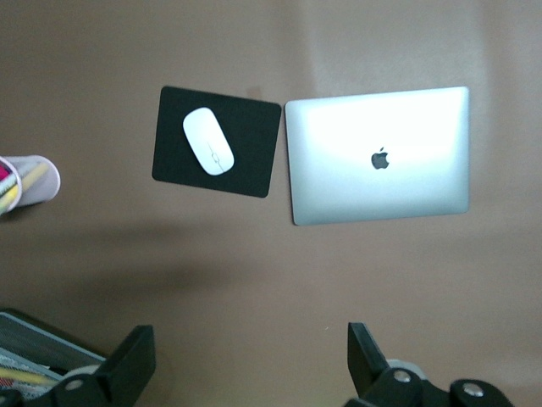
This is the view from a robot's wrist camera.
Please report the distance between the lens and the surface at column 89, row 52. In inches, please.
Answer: 21.5 in.
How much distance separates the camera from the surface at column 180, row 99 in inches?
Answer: 21.8 in.
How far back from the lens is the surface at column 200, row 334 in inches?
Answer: 24.3 in.
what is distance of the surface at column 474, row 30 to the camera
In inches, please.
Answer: 20.6 in.
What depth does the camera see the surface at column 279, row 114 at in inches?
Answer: 21.7 in.
